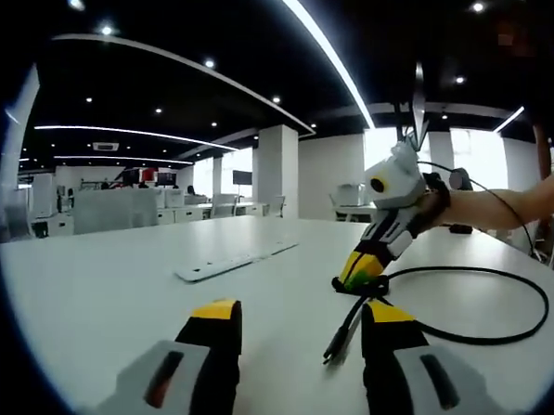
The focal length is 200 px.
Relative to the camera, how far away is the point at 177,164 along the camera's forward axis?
6.675m

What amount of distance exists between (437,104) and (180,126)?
5.975 m

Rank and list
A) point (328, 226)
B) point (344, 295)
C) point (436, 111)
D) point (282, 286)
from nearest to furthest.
point (344, 295) < point (282, 286) < point (328, 226) < point (436, 111)

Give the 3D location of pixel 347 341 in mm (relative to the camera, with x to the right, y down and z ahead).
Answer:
(53, 106, 121)

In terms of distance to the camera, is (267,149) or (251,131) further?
(251,131)

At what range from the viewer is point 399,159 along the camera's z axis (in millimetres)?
210

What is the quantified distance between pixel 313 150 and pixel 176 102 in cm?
393.5

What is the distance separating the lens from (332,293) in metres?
0.207

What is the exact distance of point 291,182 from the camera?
4683 mm

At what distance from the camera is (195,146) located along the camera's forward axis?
597.1 centimetres

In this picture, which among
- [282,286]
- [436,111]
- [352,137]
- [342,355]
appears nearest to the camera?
[342,355]

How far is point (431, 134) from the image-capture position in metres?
3.394

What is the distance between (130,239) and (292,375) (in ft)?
1.881

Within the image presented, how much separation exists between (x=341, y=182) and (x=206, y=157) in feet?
15.139

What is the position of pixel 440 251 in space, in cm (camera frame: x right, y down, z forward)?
(34.1, 9.4, 29.9)

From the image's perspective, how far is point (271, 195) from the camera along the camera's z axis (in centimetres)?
459.3

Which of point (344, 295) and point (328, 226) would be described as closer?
point (344, 295)

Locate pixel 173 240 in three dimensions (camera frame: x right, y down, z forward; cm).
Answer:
(-28.9, 9.0, 48.1)

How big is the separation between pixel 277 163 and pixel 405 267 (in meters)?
4.341

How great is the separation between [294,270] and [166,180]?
541.2 cm

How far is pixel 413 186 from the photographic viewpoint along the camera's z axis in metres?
0.202

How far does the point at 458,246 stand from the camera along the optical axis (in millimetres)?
302

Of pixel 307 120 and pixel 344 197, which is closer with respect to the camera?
pixel 344 197
